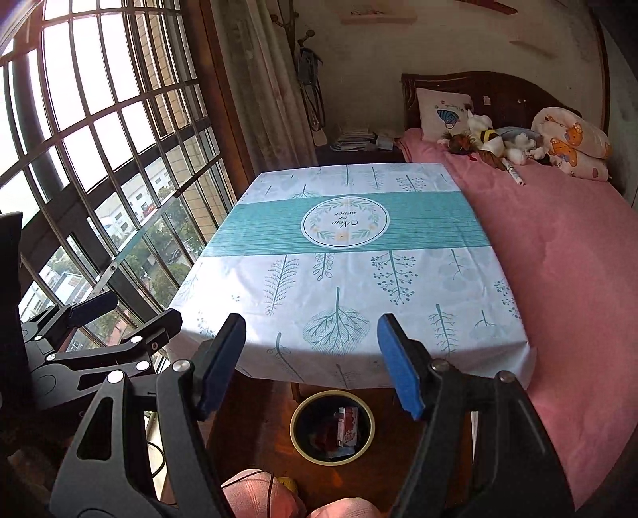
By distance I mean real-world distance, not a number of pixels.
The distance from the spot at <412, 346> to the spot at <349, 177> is 736 mm.
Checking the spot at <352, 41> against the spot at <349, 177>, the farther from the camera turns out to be the spot at <352, 41>.
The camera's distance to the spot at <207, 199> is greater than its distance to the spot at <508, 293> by 686 mm.
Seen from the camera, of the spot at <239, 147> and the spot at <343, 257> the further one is the spot at <239, 147>.
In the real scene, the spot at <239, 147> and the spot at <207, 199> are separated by 310 mm, point to point.
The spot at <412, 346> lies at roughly 91 mm from the camera.
